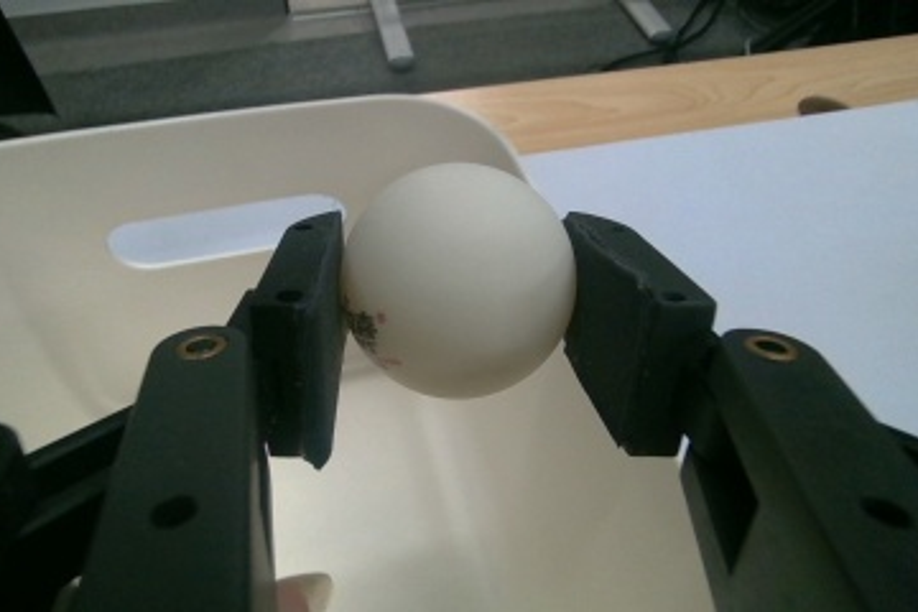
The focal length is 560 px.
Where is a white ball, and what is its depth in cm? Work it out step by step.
Position in the image: (457, 253)
Edge pixels: (377, 361), (540, 199)
Apparent span = √((540 - 377)² + (361 - 199)²) = 230 px
Physical span ≈ 4.4 cm
Distance = focal length × physical span / apparent span = 560 × 4.4 / 230 = 10.7 cm
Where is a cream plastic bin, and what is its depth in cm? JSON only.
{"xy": [475, 506], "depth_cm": 24.3}
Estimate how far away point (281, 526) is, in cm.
23.7
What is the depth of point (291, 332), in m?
0.081
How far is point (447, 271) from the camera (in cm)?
9.7
